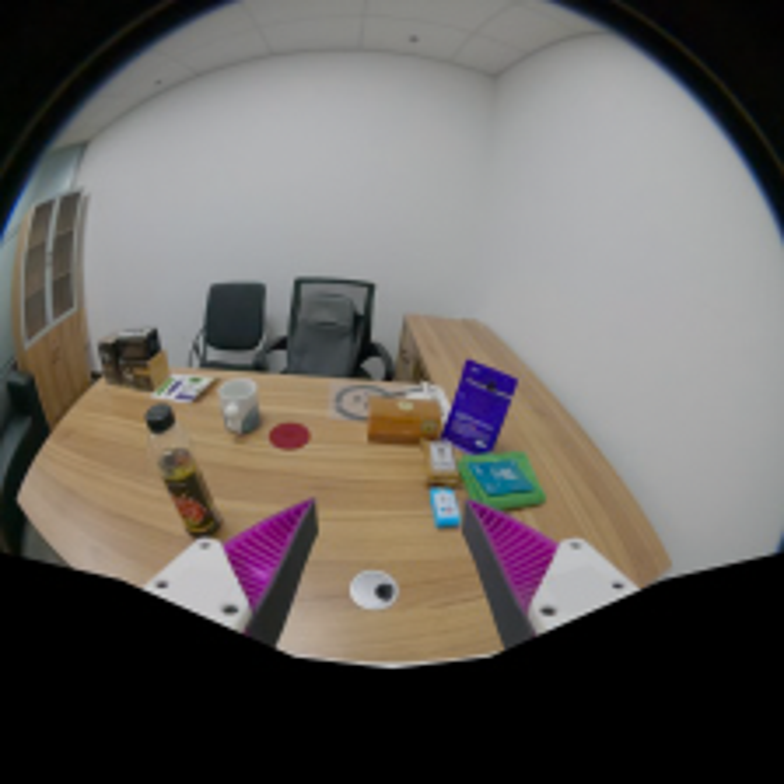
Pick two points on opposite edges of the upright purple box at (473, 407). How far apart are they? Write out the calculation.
Physical span ≈ 11.6 cm
Endpoints: (452, 400), (501, 417)
Span in pixels = √((501 - 452)² + (417 - 400)²) = 52 px
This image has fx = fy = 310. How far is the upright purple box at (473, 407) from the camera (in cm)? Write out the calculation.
Depth = focal length · physical span / span in pixels = 310 · 11.6 / 52 = 69.2 cm
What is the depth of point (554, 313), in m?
1.041
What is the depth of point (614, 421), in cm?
73.0
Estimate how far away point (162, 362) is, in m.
0.702
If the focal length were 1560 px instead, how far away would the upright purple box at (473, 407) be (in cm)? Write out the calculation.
Depth = focal length · physical span / span in pixels = 1560 · 11.6 / 52 = 348.0 cm
